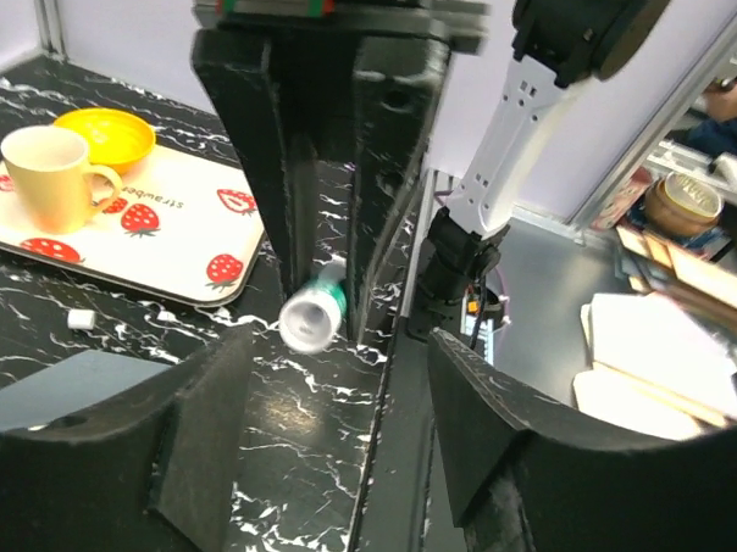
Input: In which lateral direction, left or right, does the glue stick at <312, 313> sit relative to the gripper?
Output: left
